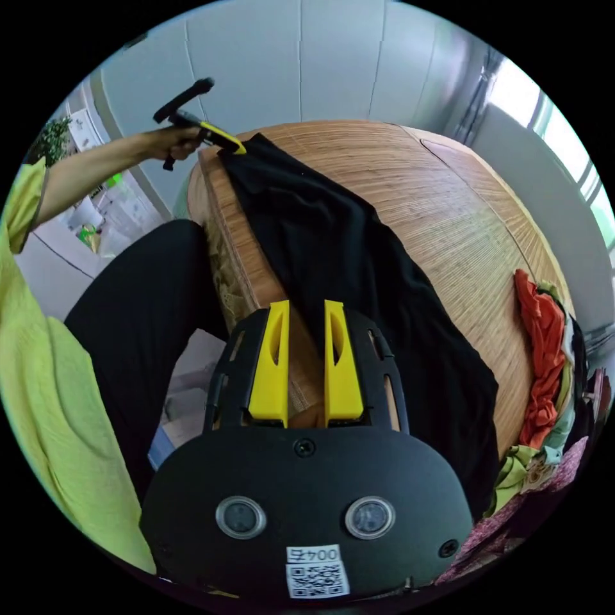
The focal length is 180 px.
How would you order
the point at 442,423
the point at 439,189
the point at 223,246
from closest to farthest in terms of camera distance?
the point at 442,423
the point at 223,246
the point at 439,189

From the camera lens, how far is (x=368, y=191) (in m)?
0.43

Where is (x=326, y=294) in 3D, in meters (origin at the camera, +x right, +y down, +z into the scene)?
(0.032, -0.031, 0.310)

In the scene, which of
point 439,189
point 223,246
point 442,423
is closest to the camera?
point 442,423

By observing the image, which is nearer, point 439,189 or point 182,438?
point 439,189

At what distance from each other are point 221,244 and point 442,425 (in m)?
0.60

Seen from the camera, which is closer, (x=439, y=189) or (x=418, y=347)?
(x=418, y=347)

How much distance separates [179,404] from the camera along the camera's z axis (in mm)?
949

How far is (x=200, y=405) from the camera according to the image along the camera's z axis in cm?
95.6

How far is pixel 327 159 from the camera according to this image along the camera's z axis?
0.47 meters

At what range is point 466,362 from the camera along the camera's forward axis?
26.9 cm

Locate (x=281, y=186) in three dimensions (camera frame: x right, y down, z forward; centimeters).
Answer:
(-7.1, -33.0, 40.0)

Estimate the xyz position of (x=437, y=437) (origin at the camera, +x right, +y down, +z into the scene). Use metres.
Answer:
(0.242, 0.235, 0.230)

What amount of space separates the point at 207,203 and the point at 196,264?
19.4 cm

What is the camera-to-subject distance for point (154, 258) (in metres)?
0.34

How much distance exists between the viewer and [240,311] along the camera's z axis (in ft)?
1.15

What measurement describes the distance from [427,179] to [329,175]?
1.393ft

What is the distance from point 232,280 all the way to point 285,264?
0.12m

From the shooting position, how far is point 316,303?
303 mm

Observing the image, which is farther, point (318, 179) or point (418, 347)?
point (318, 179)

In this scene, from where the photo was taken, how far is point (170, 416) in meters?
0.91

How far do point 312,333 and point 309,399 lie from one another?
0.11 meters

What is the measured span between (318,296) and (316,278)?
3.7cm
